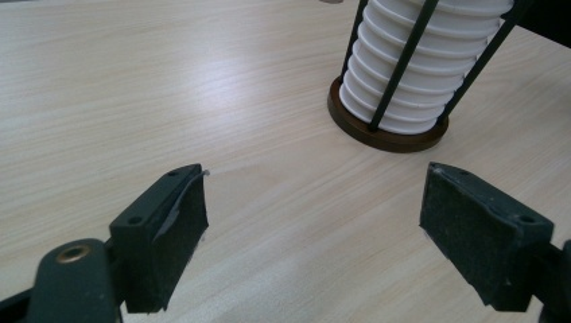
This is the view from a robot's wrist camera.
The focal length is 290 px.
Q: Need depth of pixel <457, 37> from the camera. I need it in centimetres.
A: 17.1 cm
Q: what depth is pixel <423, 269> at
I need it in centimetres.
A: 17.1 cm
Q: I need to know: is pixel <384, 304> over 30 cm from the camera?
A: no
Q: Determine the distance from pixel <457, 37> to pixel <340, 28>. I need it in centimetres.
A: 23.7 cm
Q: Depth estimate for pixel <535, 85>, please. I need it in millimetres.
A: 343 mm
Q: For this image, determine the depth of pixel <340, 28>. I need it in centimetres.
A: 38.3 cm
